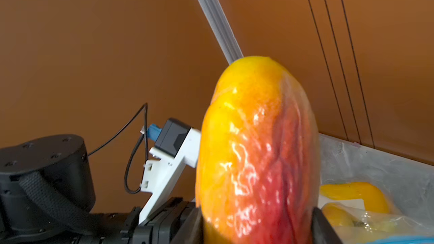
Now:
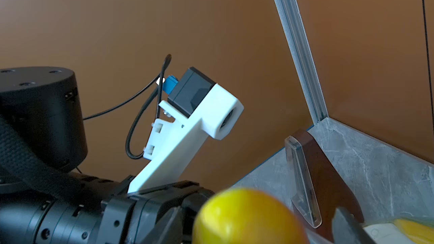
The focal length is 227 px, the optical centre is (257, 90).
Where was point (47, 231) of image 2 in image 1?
moved
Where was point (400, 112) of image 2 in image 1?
[319, 107]
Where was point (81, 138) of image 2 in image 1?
moved
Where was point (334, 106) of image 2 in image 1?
hidden
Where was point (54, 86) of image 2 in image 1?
moved
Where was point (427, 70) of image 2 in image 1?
[328, 74]
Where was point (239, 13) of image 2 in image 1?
[180, 43]
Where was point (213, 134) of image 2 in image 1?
moved
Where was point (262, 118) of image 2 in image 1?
hidden
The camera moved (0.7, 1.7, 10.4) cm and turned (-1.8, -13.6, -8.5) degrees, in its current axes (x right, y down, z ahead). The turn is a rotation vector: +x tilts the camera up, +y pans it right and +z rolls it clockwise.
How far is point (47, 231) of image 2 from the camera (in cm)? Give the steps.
In image 1: it moved, so can't triangulate
Estimated depth: about 14.4 cm
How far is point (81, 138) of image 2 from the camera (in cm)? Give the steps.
In image 1: it moved, so can't triangulate
Estimated depth: about 16.4 cm
